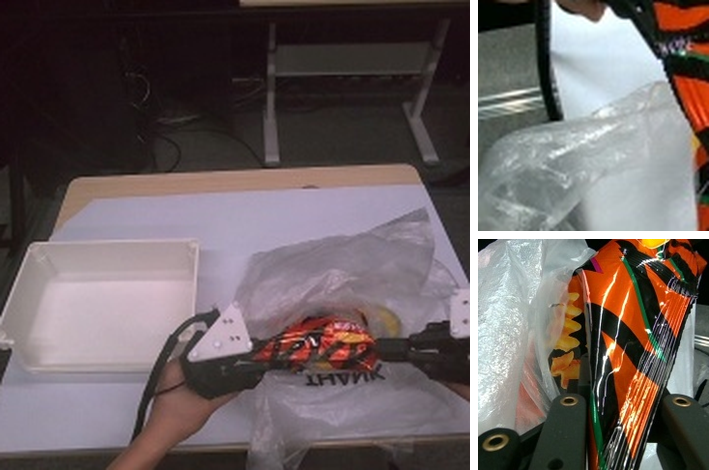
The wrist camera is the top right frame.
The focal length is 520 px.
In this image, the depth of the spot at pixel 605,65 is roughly 42.8 centimeters.
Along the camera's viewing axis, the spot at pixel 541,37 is 45.9 centimeters out.
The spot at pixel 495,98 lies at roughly 146.3 centimeters from the camera.
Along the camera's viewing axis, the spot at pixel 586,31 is 46.6 centimeters out.
